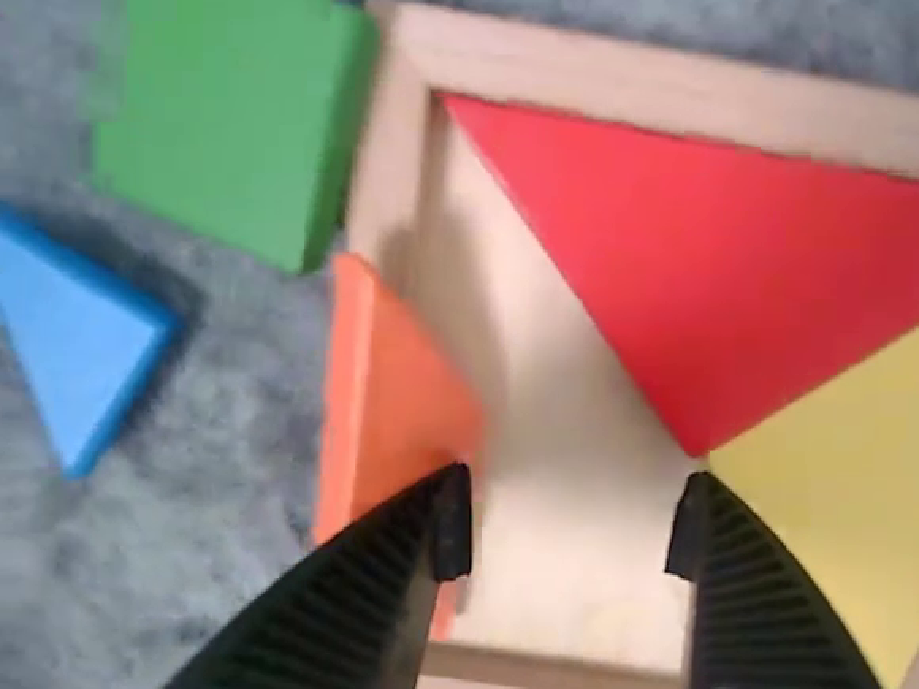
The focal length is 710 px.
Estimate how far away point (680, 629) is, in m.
0.142
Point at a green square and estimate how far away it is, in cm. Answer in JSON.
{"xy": [222, 124], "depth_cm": 10.2}
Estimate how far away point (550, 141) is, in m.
0.108
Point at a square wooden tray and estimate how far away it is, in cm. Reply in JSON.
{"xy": [636, 91], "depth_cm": 10.4}
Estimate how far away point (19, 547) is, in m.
0.138
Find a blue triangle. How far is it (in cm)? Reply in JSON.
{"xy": [73, 350], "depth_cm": 11.6}
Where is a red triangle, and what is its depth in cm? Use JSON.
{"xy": [729, 266], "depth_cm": 11.3}
